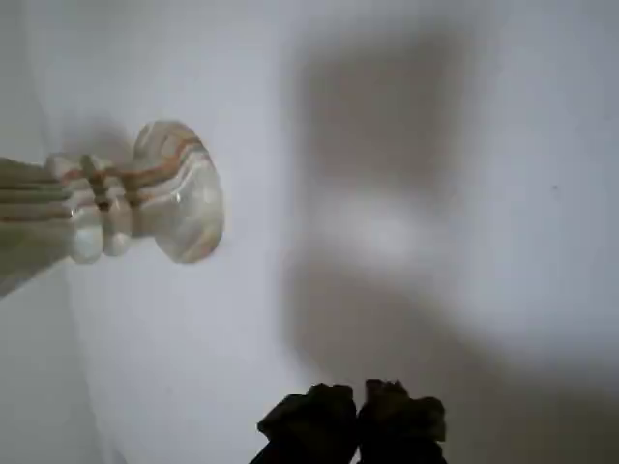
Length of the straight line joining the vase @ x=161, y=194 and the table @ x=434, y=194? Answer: Somewhere around 3.9 in.
